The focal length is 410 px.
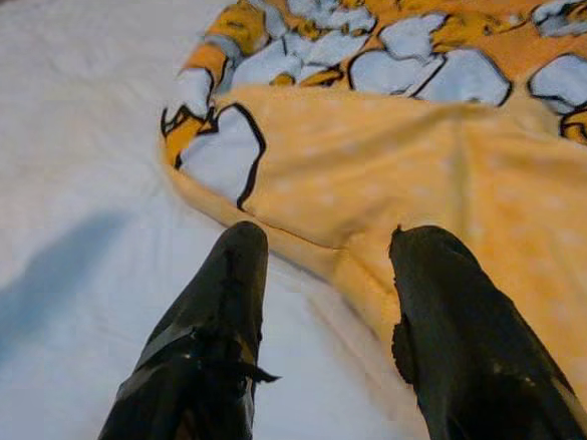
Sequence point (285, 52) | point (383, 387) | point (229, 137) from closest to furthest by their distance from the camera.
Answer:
1. point (383, 387)
2. point (229, 137)
3. point (285, 52)

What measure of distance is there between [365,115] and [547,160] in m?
0.11

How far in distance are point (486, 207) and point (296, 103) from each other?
154 mm

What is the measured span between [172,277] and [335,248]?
4.69 inches

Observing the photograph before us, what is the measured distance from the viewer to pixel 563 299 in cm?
18.6

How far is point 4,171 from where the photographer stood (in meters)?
0.42

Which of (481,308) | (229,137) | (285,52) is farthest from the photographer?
(285,52)

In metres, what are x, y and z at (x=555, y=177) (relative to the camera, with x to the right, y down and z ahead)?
(0.151, -0.024, 0.228)

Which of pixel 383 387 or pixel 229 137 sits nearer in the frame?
pixel 383 387

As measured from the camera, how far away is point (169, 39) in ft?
2.12

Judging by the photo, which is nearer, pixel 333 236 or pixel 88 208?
pixel 333 236

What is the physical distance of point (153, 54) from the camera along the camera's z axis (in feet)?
1.99

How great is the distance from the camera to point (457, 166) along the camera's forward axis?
0.24 meters

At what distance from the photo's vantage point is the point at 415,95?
370mm

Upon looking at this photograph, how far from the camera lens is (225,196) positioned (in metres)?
0.29

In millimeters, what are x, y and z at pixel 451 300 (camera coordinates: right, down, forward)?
(27, 14, 70)

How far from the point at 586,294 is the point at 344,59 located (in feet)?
1.16

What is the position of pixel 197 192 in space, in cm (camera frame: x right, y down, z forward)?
(-7.5, -2.1, 31.5)

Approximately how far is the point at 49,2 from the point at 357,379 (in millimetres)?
1090

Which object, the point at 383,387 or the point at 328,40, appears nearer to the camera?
the point at 383,387

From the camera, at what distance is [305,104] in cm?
29.7

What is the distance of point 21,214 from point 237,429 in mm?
374

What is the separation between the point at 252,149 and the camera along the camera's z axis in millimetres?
292
